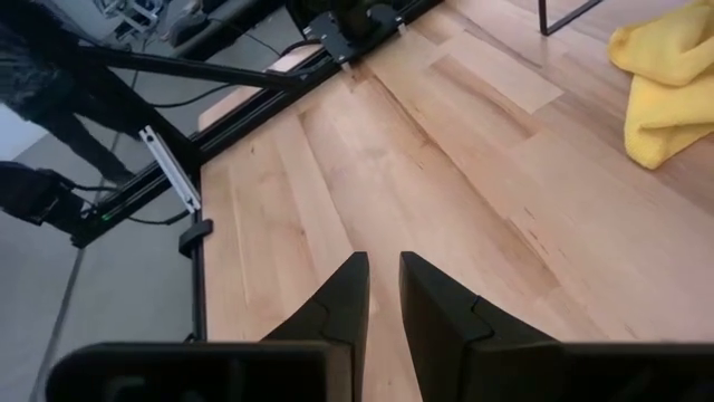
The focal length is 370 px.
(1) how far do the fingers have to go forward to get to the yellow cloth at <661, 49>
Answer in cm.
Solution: Around 23.8 centimeters
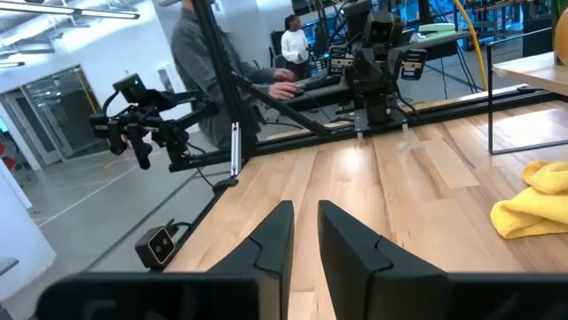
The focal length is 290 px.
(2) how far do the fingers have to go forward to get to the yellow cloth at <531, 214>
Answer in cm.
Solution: Around 17.3 centimeters
